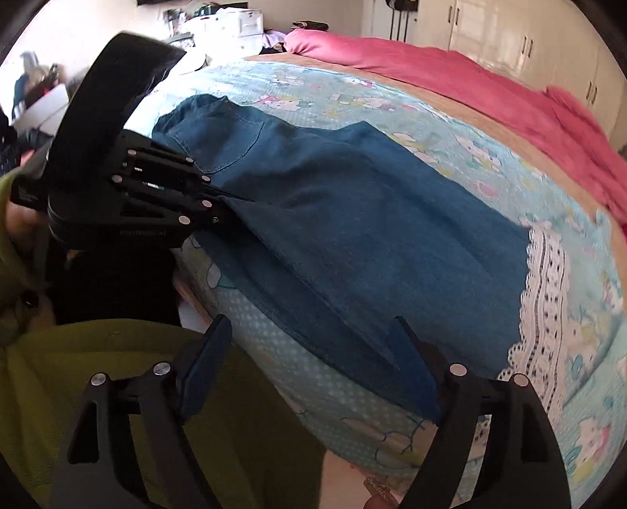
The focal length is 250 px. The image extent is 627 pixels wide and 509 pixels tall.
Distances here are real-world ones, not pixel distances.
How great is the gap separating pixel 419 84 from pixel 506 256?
0.71 metres

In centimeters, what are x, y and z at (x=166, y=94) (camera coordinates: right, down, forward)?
(-41.8, -46.1, 48.9)

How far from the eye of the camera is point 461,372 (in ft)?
0.21

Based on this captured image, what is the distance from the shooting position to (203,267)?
190 millimetres

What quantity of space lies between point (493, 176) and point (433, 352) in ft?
1.10

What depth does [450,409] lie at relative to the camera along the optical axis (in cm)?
5.2

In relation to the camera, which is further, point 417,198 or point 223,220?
point 417,198

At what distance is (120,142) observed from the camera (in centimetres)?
11.8

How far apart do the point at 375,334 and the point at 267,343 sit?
73 mm

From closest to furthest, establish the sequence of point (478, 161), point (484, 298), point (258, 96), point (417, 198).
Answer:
point (484, 298) < point (417, 198) < point (478, 161) < point (258, 96)

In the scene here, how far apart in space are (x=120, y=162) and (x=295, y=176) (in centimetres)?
14.4

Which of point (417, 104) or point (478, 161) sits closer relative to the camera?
point (478, 161)

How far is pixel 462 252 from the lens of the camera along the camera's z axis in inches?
6.45

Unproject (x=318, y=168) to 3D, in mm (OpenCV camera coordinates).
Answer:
(5, -77, 211)

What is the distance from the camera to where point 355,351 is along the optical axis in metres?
0.13

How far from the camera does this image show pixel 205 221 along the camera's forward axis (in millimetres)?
147

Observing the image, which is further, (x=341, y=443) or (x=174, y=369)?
(x=341, y=443)

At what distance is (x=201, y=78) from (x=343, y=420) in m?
0.87

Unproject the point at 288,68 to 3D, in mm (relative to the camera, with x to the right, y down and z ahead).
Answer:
(-74, -572, 591)

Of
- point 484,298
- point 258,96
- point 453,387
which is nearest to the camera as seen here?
point 453,387

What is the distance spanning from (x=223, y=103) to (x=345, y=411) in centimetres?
36.0

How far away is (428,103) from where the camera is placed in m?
0.46

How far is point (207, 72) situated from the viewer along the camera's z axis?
2.035 feet
